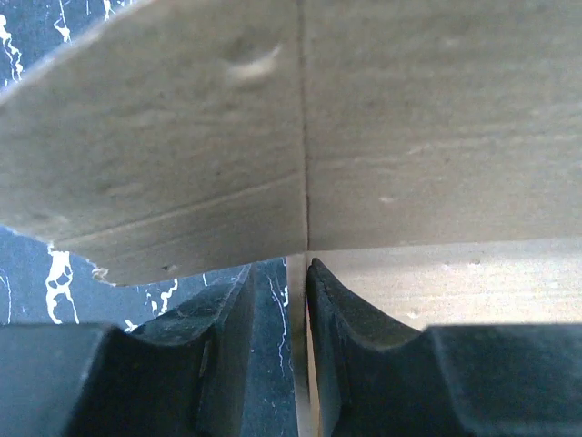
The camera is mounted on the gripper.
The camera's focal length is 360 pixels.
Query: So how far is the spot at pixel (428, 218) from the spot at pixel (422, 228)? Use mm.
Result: 6
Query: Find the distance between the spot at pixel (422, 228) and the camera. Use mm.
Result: 98
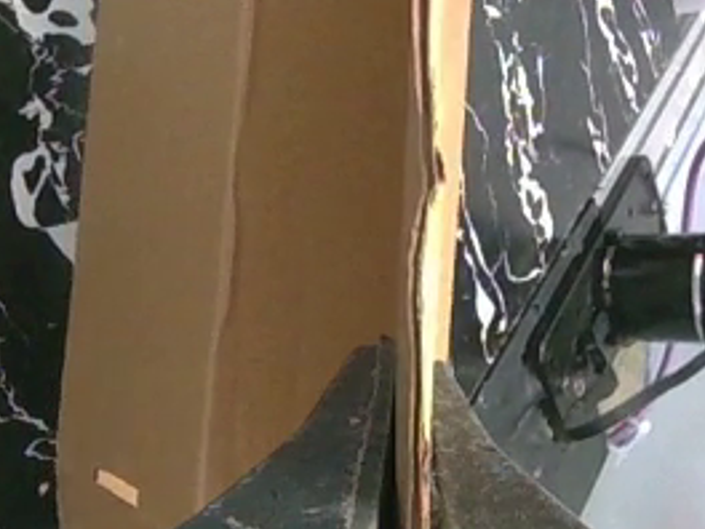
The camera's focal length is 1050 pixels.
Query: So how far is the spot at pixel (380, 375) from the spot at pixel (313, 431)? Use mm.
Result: 22
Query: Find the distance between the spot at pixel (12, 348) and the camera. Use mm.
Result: 283
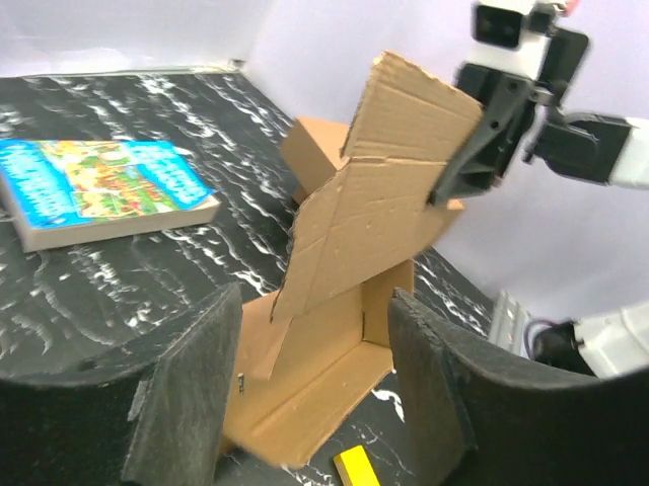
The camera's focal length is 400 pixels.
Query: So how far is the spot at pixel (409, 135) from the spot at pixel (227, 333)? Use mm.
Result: 156
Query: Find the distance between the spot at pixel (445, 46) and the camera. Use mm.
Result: 692
